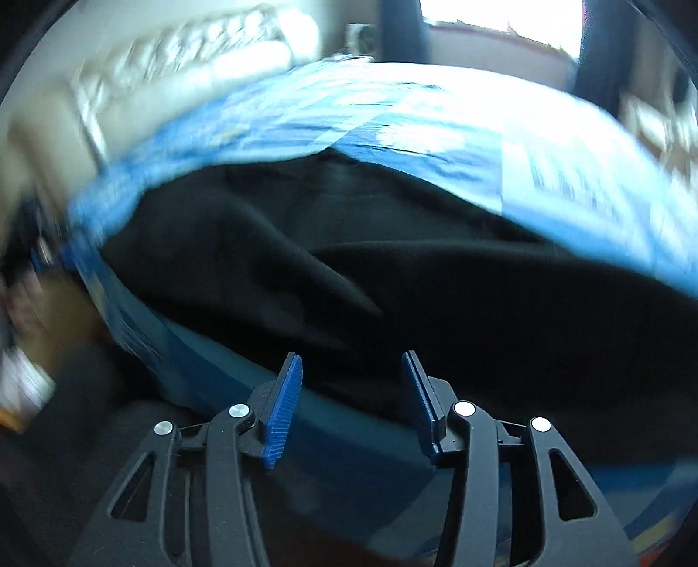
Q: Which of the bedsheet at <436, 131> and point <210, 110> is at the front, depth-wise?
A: The bedsheet at <436, 131>
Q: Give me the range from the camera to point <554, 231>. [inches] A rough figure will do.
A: 8 inches
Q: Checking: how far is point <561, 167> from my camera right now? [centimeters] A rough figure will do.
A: 29 centimeters
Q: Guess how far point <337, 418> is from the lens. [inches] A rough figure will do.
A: 5 inches
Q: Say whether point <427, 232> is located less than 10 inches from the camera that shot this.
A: Yes
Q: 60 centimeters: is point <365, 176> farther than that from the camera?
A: No
